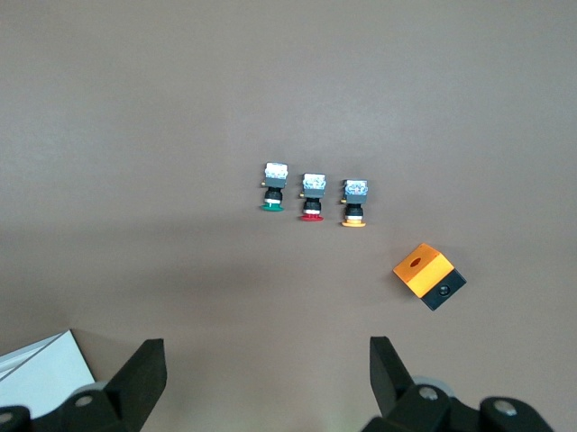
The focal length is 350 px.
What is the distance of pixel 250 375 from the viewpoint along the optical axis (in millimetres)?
641

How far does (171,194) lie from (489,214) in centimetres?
54.5

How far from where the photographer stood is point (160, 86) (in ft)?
1.847

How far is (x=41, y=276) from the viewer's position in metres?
0.609

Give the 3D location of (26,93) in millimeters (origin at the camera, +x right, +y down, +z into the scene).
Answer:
(-430, -203, 563)

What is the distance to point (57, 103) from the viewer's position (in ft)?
1.857

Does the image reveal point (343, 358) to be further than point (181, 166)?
Yes

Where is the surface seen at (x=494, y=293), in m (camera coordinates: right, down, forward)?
(0.364, 0.137, 0.618)

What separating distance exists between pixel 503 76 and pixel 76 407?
0.676 m

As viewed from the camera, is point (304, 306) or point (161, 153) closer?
point (161, 153)

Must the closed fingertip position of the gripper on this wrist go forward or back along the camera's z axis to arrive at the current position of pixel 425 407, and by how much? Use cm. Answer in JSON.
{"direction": "back", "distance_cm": 6.6}

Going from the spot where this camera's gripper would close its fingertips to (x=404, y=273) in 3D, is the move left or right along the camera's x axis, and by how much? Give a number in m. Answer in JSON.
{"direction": "right", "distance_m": 0.197}

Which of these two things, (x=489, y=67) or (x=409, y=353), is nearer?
(x=489, y=67)

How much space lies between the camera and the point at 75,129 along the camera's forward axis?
0.572 meters

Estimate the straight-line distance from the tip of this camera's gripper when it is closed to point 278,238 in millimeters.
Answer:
439

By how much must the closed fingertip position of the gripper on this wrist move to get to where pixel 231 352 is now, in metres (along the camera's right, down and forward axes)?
(-0.097, 0.186, 0.469)

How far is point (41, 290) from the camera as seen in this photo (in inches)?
24.13

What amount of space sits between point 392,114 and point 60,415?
571 millimetres

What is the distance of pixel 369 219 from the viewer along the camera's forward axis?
597 millimetres

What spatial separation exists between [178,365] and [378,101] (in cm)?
58.2

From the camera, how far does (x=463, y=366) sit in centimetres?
64.0

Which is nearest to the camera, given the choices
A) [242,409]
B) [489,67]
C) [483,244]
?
[489,67]

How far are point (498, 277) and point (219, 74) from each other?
0.591m

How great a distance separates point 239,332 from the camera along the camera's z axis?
2.058 ft

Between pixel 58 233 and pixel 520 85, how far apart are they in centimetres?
81.4

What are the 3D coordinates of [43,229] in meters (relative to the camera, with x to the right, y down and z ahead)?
(-0.426, 0.020, 0.597)

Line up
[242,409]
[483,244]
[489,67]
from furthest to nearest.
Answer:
[242,409] > [483,244] > [489,67]
